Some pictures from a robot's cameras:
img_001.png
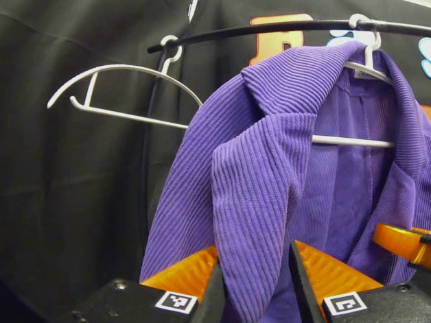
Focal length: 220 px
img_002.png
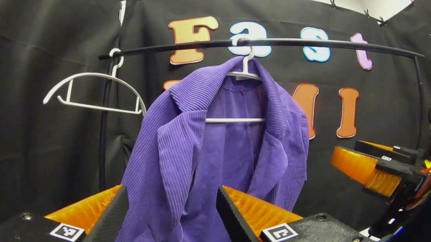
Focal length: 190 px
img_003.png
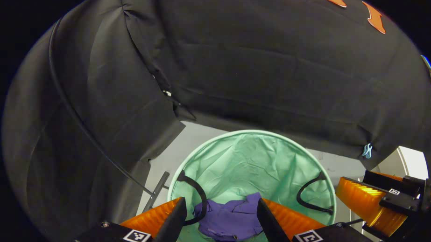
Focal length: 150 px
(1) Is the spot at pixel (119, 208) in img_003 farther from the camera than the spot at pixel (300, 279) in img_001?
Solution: Yep.
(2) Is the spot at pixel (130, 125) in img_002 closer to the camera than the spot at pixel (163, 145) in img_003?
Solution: Nope.
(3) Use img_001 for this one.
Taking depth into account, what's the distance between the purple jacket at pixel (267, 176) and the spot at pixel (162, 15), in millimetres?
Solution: 874
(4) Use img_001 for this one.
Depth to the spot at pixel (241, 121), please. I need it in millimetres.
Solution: 150
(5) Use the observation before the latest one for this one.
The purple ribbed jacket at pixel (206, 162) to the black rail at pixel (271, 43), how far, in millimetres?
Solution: 291
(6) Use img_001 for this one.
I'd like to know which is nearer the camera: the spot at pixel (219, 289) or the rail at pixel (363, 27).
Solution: spot at pixel (219, 289)
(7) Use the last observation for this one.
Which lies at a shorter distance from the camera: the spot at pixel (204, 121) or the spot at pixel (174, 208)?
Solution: spot at pixel (174, 208)
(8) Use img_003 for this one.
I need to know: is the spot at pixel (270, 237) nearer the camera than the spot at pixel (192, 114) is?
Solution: Yep.
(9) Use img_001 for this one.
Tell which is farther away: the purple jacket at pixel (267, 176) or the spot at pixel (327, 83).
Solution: spot at pixel (327, 83)
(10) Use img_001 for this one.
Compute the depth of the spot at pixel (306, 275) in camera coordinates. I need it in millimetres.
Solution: 88
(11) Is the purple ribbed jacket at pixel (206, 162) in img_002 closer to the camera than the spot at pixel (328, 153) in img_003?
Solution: Yep.
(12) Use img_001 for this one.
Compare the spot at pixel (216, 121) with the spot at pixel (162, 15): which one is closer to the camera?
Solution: spot at pixel (216, 121)
